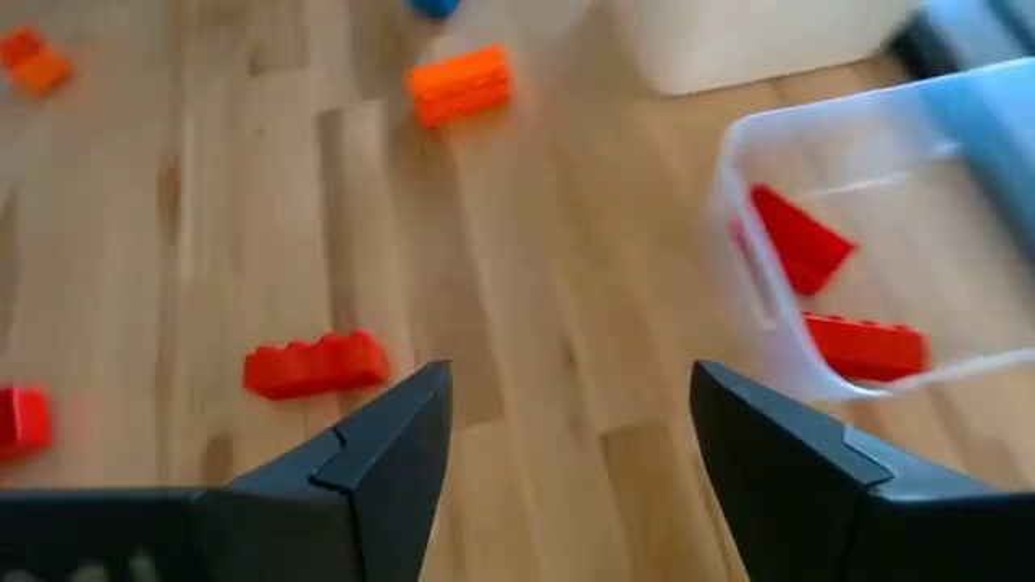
(1) Which one is closer to the lens, the orange block at (458, 86) or the red block at (870, 353), in this image?
(A) the red block (B) the orange block
Solution: A
(2) The orange block at (458, 86): how long?
(A) 13.9 centimeters (B) 9.4 centimeters (C) 4.2 centimeters (D) 6.3 centimeters
Solution: D
(3) Find the real distance, not the image one, between the orange block at (458, 86) and the red block at (870, 353).
(A) 27.7 centimeters (B) 47.7 centimeters (C) 16.1 centimeters
Solution: A
